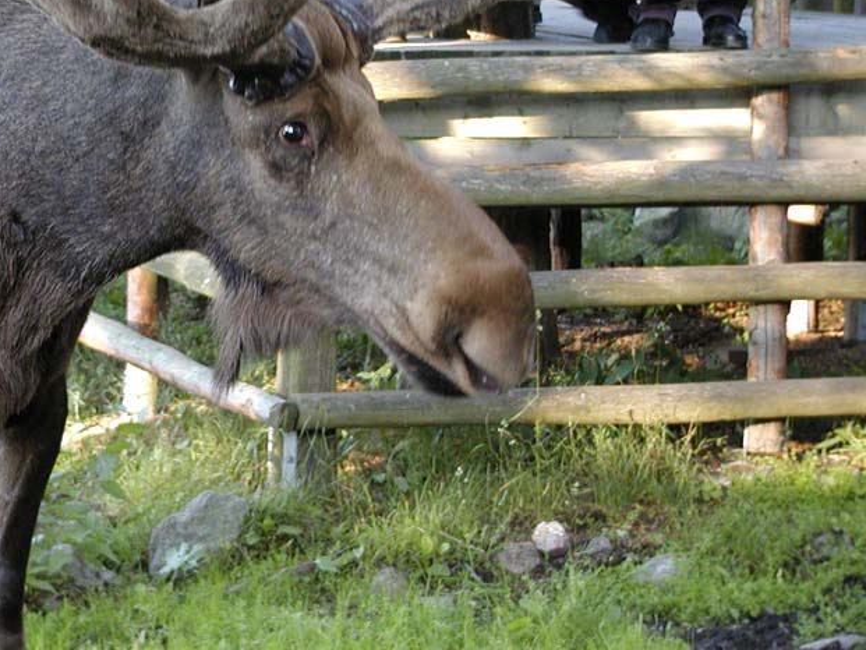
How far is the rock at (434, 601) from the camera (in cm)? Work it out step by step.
Edge pixels: (419, 602), (455, 600)
Actual size ≈ 12.3 cm
Size in pixels = √((455 - 419)² + (602 - 600)²) = 36 px
Focal length ≈ 3460 px
Depth = focal length · actual size / size in pixels = 3460 · 12.3 / 36 = 1182.2 cm
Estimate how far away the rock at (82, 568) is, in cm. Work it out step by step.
Edge pixels: (51, 547), (112, 585)
Actual size ≈ 25.9 cm
Size in pixels = √((112 - 51)² + (585 - 547)²) = 72 px
Depth = focal length · actual size / size in pixels = 3460 · 25.9 / 72 = 1244.6 cm
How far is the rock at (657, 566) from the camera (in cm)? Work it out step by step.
Edge pixels: (636, 578), (678, 559)
Actual size ≈ 16.6 cm
Size in pixels = √((678 - 636)² + (578 - 559)²) = 46 px
Depth = focal length · actual size / size in pixels = 3460 · 16.6 / 46 = 1248.6 cm
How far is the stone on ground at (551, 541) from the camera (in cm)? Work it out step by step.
Edge pixels: (531, 538), (571, 538)
Actual size ≈ 15.4 cm
Size in pixels = 571 - 531 = 40 px
Depth = focal length · actual size / size in pixels = 3460 · 15.4 / 40 = 1332.1 cm
